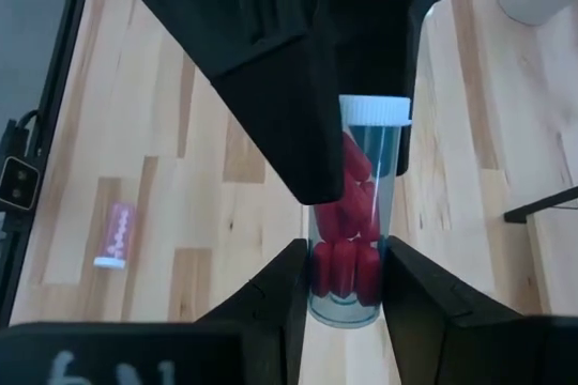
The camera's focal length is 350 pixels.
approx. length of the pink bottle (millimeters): 68
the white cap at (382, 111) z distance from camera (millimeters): 88
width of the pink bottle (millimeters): 25
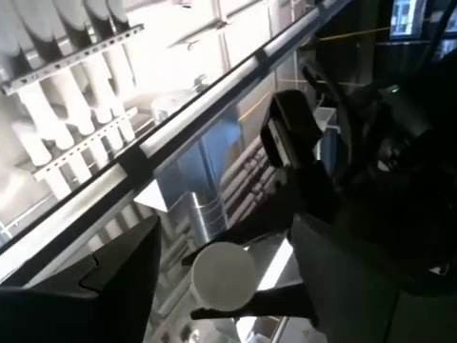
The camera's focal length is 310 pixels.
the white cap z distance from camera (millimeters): 122
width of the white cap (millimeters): 25
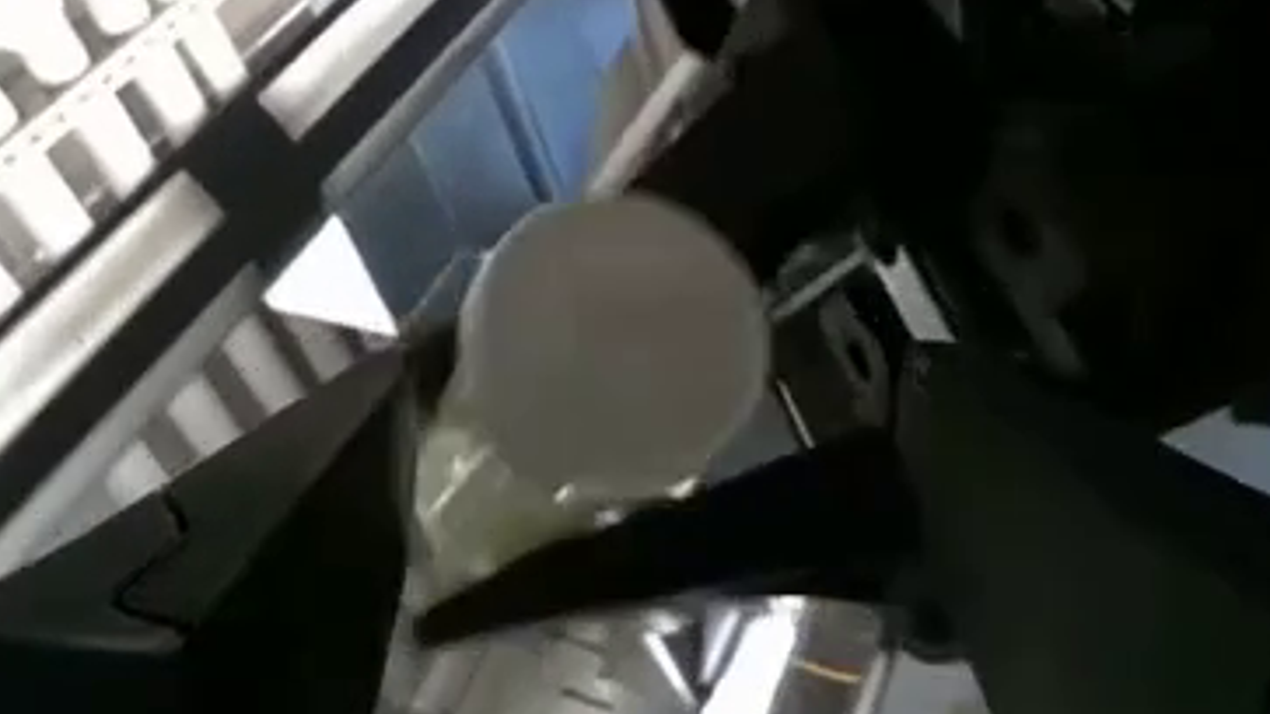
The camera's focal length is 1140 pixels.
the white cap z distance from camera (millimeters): 98
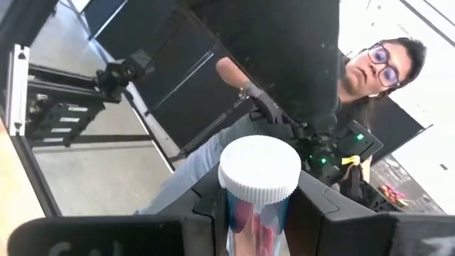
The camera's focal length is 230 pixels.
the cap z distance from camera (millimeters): 72
